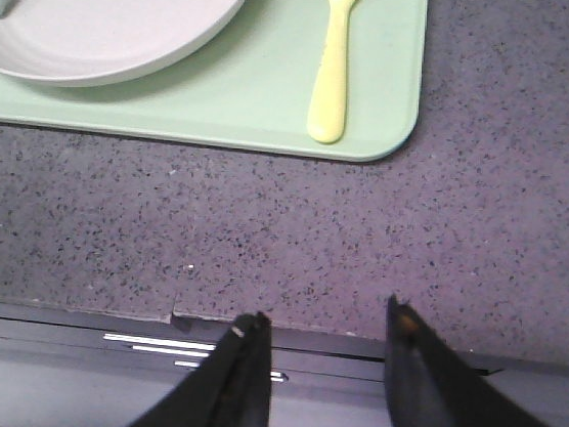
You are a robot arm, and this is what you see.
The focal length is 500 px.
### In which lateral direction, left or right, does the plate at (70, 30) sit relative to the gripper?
Left, judging by the image.

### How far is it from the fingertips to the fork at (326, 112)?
I'd put it at 20.9 centimetres.

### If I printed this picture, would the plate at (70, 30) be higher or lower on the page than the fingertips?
The plate at (70, 30) is higher in the picture.

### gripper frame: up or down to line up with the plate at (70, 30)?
You'd move up.

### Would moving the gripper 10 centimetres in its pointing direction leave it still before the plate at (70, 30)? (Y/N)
Y

